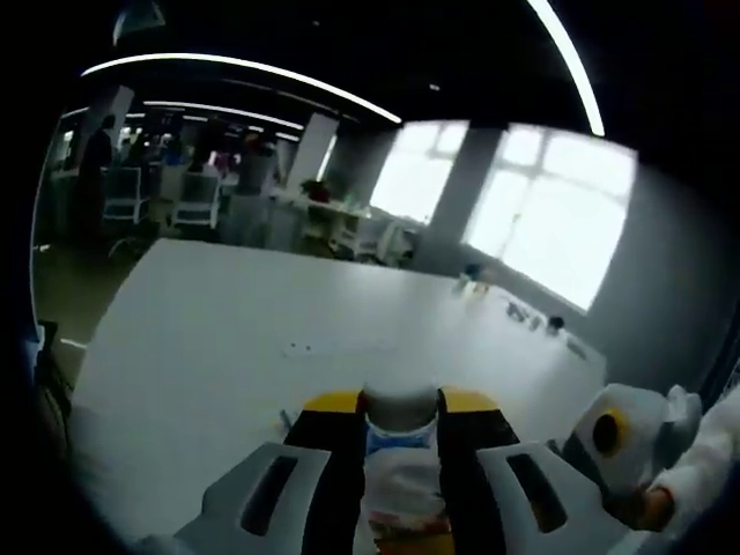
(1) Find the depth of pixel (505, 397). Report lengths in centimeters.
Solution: 55.4 cm from the camera.
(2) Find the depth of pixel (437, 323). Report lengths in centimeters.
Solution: 85.1 cm from the camera.
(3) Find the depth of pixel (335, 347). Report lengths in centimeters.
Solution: 52.7 cm from the camera.
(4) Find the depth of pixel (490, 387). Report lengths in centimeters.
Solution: 57.6 cm from the camera.
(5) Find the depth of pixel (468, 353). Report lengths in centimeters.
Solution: 72.1 cm from the camera.
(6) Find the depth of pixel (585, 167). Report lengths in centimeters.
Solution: 171.7 cm from the camera.
